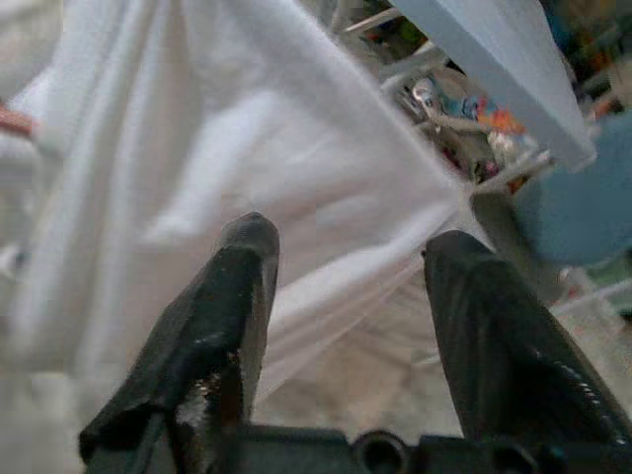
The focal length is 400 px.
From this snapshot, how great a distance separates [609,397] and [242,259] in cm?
6.5

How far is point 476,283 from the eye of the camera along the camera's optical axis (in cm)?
7.4

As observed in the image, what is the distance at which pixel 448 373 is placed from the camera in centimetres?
8.8

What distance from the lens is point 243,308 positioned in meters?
0.061

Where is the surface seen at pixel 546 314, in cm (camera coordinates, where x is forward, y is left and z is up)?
(6.8, -3.9, -1.4)

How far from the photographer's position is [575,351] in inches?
2.61

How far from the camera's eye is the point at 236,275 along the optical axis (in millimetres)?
67

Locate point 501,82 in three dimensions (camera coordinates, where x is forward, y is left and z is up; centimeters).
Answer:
(58.9, -27.5, 22.4)

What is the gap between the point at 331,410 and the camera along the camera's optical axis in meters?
0.986

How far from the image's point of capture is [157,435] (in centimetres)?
6.4

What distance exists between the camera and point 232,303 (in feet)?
0.204

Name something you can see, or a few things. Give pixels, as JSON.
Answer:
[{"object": "garment", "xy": [248, 129]}]
